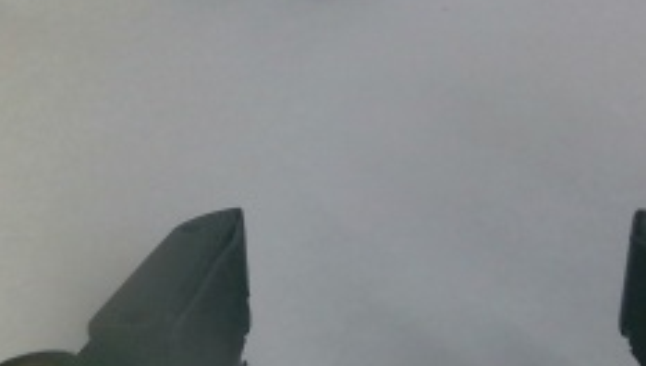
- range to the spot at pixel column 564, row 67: 7 inches
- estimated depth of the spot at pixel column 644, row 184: 6 inches
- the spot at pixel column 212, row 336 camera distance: 3 inches
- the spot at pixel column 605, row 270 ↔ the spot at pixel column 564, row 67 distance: 3 inches
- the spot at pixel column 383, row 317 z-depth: 5 inches
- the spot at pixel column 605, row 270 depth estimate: 5 inches
